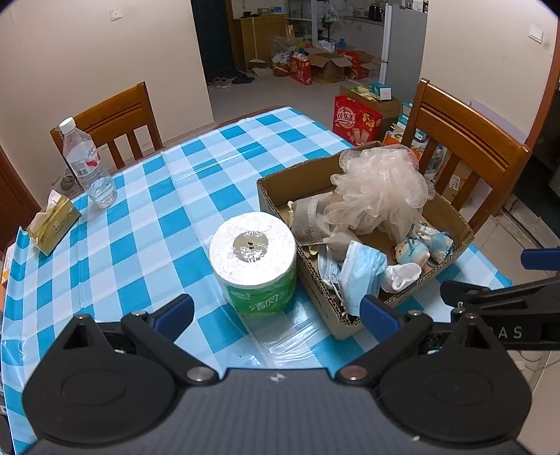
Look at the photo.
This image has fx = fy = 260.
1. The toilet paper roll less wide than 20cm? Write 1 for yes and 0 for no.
1
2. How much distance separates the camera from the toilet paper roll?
about 27.8cm
